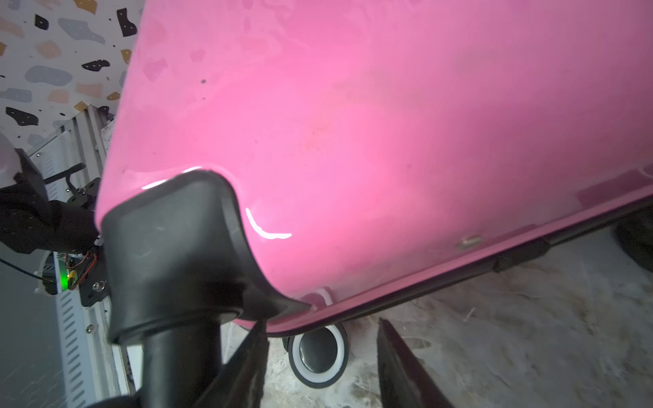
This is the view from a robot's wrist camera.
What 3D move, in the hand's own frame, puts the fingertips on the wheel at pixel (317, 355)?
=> left: 5 mm / down: 146 mm / forward: 81 mm
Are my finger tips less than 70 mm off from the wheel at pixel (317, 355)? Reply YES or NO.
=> NO
